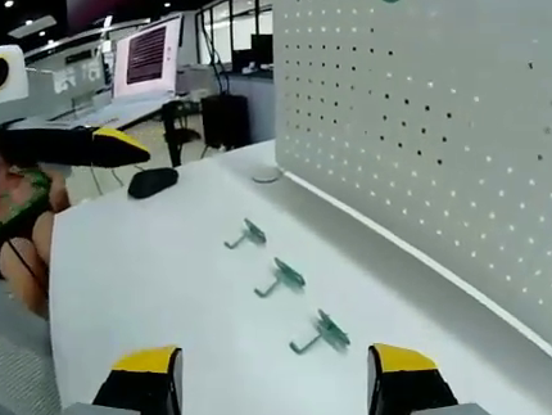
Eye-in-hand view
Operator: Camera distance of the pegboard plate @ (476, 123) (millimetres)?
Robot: around 196 millimetres
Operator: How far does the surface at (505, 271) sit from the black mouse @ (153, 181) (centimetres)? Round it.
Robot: around 53 centimetres
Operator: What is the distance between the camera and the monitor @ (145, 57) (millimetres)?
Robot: around 638 millimetres
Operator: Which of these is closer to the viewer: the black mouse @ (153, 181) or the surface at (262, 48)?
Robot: the black mouse @ (153, 181)
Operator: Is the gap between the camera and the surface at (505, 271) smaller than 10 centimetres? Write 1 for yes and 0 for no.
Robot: 0
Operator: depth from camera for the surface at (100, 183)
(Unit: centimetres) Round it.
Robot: around 219 centimetres
